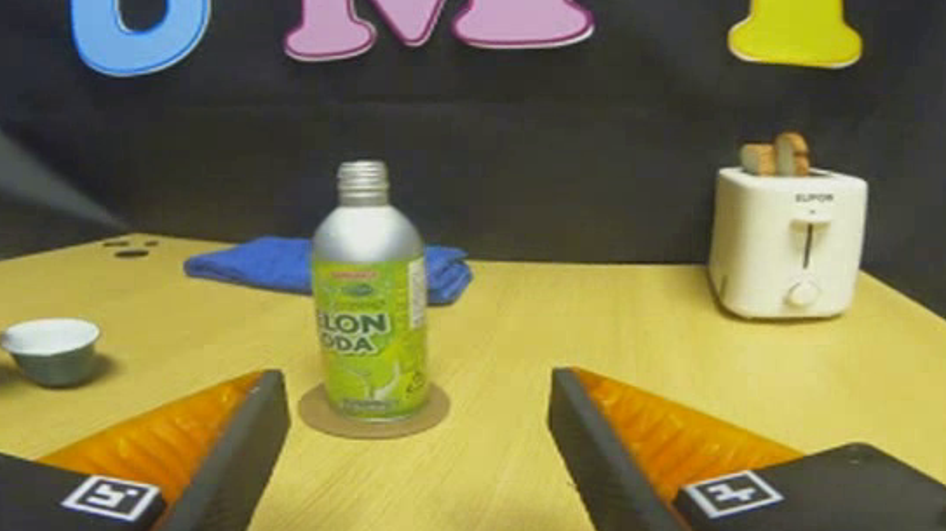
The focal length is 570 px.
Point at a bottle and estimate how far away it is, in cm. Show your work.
Location: (370, 256)
Edge pixels: (314, 290), (426, 289)
Size in pixels = √((426 - 314)² + (290 - 289)²) = 112 px
Physical size ≈ 6.3 cm
Depth = focal length · physical size / size in pixels = 570 · 6.3 / 112 = 32.1 cm
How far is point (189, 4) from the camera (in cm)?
73.7
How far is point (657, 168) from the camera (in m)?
0.633
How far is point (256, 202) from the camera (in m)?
0.797
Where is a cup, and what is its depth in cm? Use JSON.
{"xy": [60, 357], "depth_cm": 34.4}
